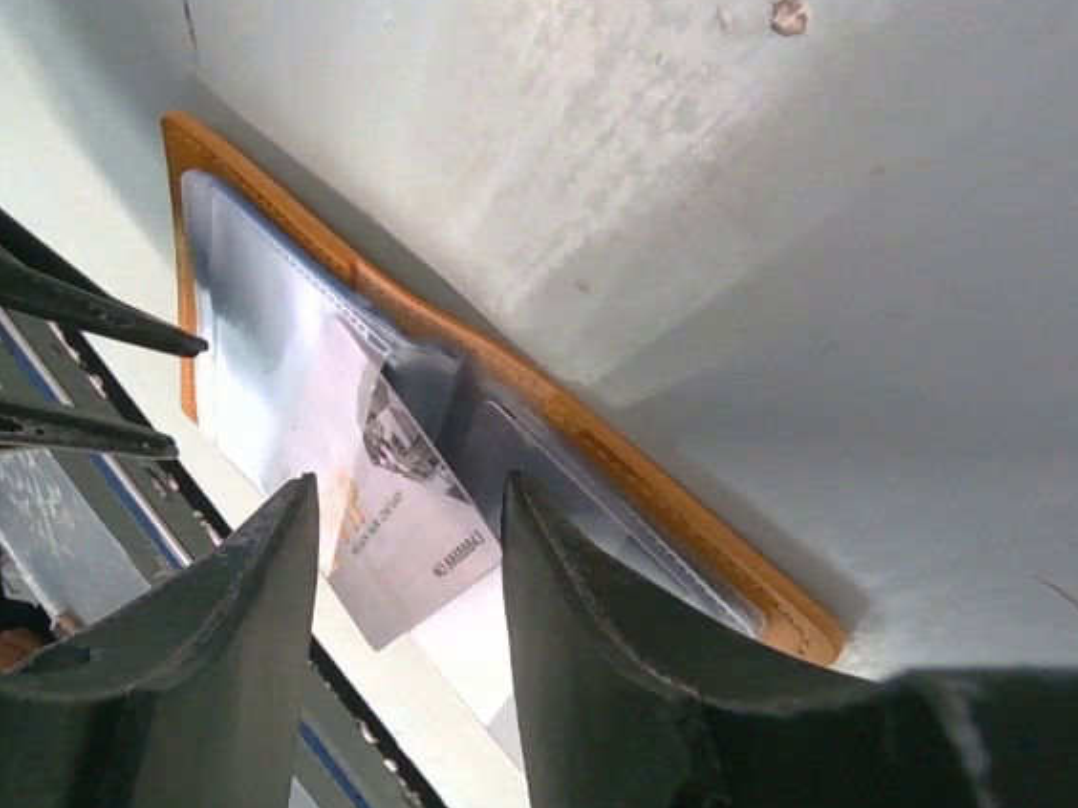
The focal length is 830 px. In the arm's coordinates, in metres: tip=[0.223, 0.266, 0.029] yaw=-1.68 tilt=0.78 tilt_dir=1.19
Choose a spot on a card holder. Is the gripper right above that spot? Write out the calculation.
Card holder: pixel (796, 629)
Where the gripper would land: (442, 469)
Error right in the image ≈ 0.064 m
Error up in the image ≈ 0.005 m (measured parallel to the ground, though from here the point appears below the landing spot)
Image right, in the arm's axes = (cos(yaw), sin(yaw)) = (cos(-1.68), sin(-1.68)) = (-0.109, -0.994)
Image up, in the arm's axes = (-sin(yaw), cos(yaw)) = (0.994, -0.109)
Move = error right · image right + error up · image up = 0.064 · (-0.109, -0.994) + 0.005 · (0.994, -0.109) = (-0.002, -0.064) m
Goal = tip + move = (0.223, 0.266) + (-0.002, -0.064) = (0.221, 0.202) m
Length of the move = √((-0.002)² + (-0.064)²) = 0.064 m
Lined up (within 0.02 m)? 0.064 ≥ 0.02, so no
